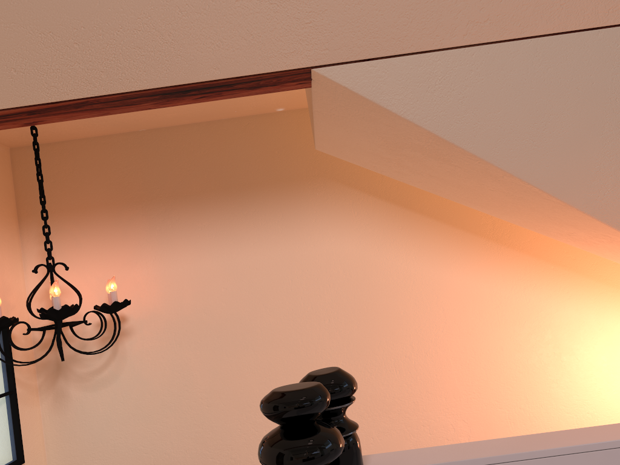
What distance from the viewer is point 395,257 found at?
2.61m

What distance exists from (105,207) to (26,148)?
51 centimetres

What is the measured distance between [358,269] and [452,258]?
461 mm

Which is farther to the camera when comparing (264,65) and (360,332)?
(360,332)

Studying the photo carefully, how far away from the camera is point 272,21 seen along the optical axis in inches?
47.8

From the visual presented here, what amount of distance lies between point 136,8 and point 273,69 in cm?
33

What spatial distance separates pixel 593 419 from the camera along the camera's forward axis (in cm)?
255

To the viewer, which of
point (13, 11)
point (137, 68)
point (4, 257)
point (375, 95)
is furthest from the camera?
point (4, 257)

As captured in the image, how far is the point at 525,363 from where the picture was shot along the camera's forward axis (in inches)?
101

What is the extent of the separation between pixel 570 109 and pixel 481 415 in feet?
5.37

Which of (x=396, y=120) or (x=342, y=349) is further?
(x=342, y=349)

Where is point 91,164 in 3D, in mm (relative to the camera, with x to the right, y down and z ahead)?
(-1096, -446, 2687)

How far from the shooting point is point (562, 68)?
1359 millimetres

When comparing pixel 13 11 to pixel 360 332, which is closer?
pixel 13 11

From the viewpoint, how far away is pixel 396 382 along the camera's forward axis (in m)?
2.59

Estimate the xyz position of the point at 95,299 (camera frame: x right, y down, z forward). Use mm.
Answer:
(-1051, 223, 2635)

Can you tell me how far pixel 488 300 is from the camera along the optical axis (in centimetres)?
259

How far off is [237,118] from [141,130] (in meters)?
0.48

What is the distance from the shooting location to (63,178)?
268 cm

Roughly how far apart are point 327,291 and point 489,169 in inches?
48.4

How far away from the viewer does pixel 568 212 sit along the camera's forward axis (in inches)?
65.1

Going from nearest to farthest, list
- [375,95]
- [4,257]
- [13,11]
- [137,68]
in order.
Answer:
[13,11] < [137,68] < [375,95] < [4,257]

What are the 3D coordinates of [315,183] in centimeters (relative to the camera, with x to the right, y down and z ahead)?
(3, -35, 265)
